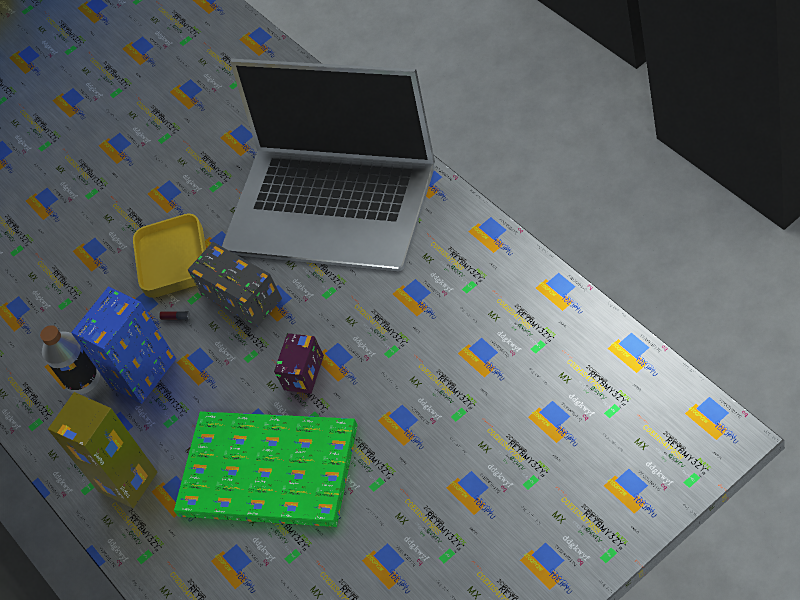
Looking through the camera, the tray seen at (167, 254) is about 2.82 m away.
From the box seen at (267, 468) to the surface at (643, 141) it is 1.55 m.
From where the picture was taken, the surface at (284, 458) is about 2.51 m away.
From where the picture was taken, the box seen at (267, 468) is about 2.51 m away.
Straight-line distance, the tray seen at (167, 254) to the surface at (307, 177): 0.28 m.
